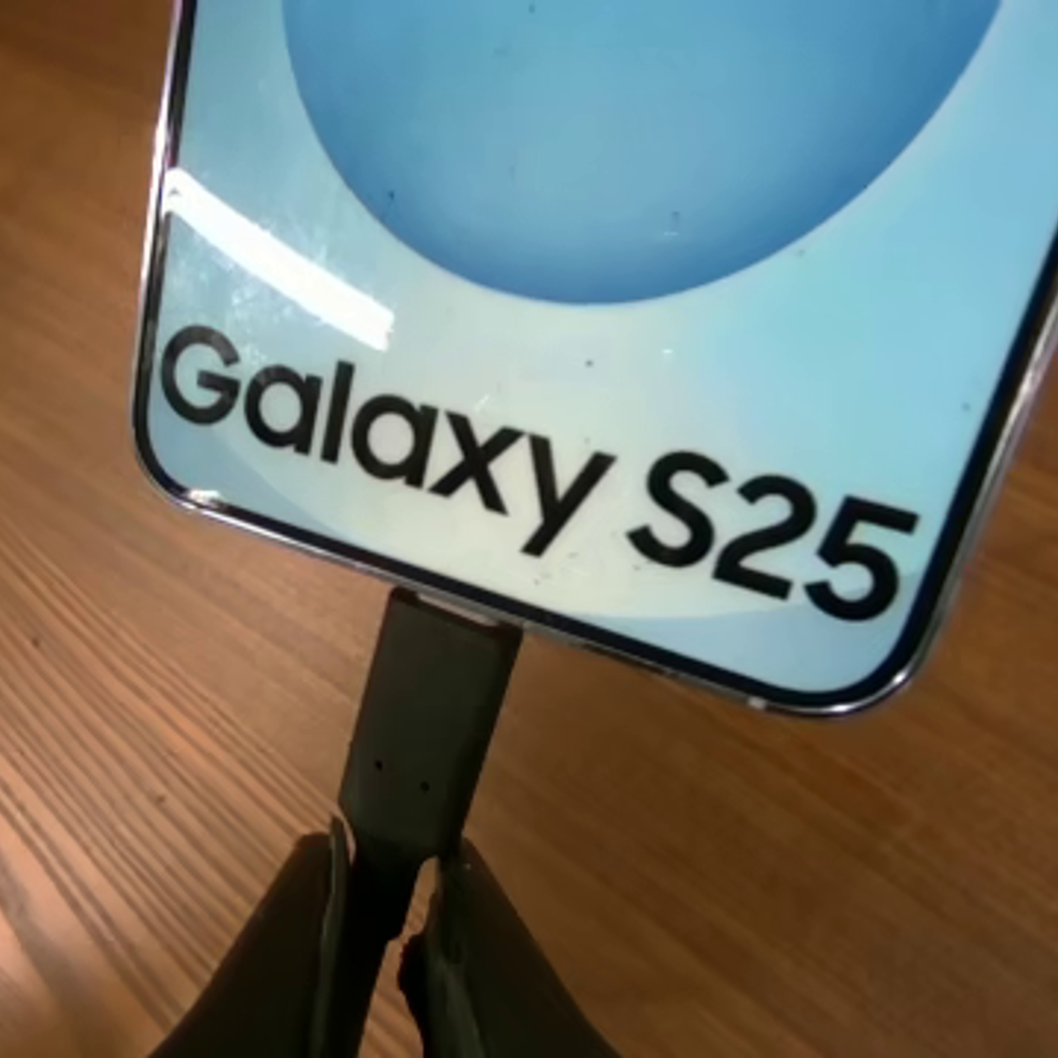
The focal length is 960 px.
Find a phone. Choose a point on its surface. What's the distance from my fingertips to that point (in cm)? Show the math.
Where the fingertips would meet: pixel (388, 877), depth ≈ 9.5 cm
Phone: pixel (618, 263), depth ≈ 6.4 cm
Ahead = object depth − fingertip depth = 6.4 − 9.5 = -3.1 cm
Right of the fingertips ≈ 1.6 cm
Down from the fingertips ≈ -5.3 cm
Distance = √(ahead² + right² + down²) = √((-3.1)² + 1.6² + (-5.3)²) = 6.3 cm
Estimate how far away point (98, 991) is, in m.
0.401
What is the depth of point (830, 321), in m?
0.061
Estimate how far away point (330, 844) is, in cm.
8.6
